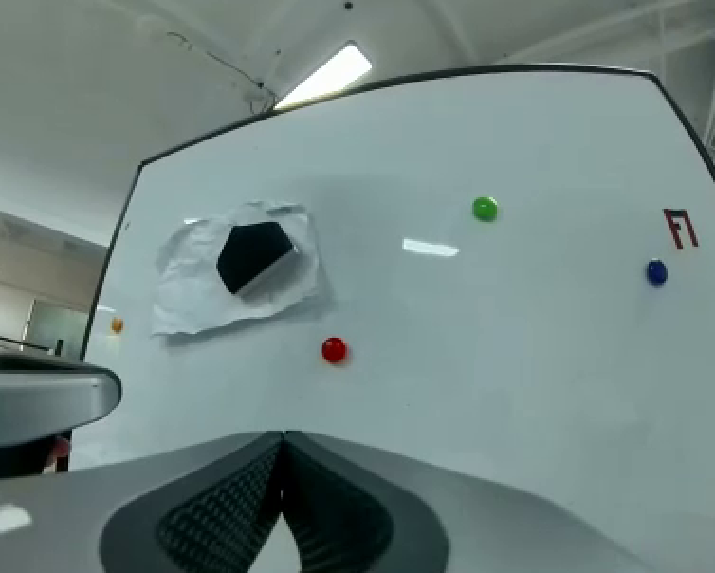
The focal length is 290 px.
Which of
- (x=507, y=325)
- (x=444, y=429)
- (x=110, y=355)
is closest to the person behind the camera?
(x=444, y=429)

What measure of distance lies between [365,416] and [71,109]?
10.246ft

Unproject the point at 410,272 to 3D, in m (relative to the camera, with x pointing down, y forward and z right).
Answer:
(-0.017, 0.352, 0.065)

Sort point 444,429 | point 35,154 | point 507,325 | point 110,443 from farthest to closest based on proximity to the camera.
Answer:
point 35,154 → point 110,443 → point 507,325 → point 444,429

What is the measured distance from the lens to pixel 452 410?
0.29 metres

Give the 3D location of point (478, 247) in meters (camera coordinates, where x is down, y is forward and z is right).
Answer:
(-0.046, 0.345, 0.147)

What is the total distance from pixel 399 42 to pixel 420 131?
7.841 ft

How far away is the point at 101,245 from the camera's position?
2.10 metres

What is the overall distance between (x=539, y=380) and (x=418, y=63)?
2801mm

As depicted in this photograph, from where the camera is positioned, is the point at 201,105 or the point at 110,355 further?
the point at 201,105

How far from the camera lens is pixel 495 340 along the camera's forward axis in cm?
30.6

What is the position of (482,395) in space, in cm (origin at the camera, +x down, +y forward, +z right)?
(11.2, 29.0, 13.5)

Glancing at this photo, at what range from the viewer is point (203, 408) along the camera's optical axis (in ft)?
1.11

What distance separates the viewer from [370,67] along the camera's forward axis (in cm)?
143.7

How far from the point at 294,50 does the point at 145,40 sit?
1213 mm

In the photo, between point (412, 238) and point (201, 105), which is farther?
point (201, 105)

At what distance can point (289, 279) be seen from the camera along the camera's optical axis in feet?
1.25

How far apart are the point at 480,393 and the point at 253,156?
0.52m

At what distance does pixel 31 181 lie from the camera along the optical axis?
4.627 feet

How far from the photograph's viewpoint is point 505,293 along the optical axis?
12.66 inches

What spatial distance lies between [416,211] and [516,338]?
0.20 meters

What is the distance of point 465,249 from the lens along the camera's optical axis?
0.35 m

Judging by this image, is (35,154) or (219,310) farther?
(35,154)
